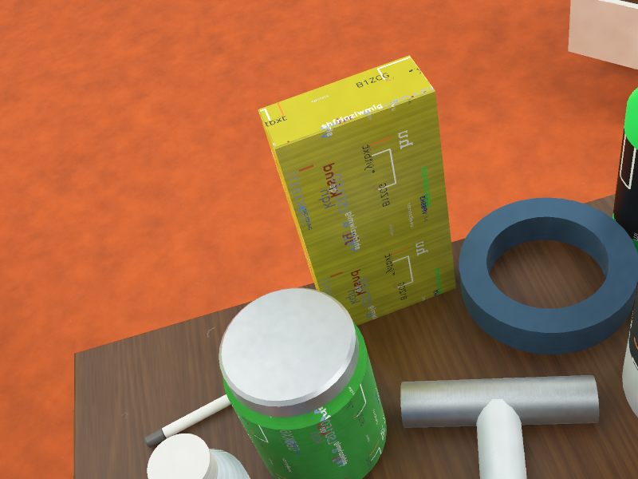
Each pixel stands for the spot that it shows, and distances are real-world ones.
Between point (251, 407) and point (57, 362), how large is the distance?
1131 mm

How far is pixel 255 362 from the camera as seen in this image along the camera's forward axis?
0.396m

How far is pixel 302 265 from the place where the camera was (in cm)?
146.0

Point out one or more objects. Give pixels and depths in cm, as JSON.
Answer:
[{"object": "jar", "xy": [304, 385], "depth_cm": 38.2}, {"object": "hammer", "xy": [500, 412], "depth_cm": 44.0}]

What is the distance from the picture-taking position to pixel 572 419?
44.0cm

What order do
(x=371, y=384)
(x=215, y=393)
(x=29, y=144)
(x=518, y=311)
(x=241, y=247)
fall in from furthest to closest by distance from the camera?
(x=29, y=144) > (x=241, y=247) > (x=215, y=393) > (x=518, y=311) > (x=371, y=384)

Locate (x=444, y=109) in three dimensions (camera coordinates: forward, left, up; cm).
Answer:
(166.9, -26.8, 27.7)

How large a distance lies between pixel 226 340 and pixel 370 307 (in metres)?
0.137

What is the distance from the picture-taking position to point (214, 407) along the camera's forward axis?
50.0cm

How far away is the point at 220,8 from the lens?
6.941ft

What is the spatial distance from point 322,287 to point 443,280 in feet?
0.285

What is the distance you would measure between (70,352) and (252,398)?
113.7 cm

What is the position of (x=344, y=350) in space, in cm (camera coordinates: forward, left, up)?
(39.1, -1.3, -5.5)

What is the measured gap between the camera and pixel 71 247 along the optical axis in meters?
1.615

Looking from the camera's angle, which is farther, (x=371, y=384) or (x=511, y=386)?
(x=511, y=386)

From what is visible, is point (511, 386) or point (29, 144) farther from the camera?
point (29, 144)

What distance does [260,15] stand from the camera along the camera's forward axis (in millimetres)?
2053

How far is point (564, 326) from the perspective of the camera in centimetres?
46.9
